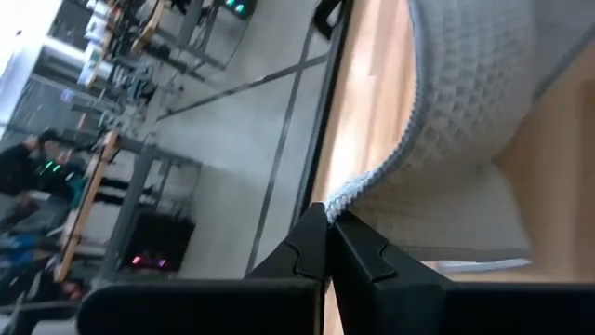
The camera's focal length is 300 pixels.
- sensor-to-point at (575, 276) distance: 0.24m
- distance between the point at (191, 144) and the point at (157, 151): 0.73m
- nearer item, the point at (157, 151) vs the point at (191, 144): the point at (157, 151)
- farther from viewpoint the point at (31, 287) vs the point at (200, 316): the point at (31, 287)
- est. distance the point at (31, 287) to the point at (87, 167): 1.10m
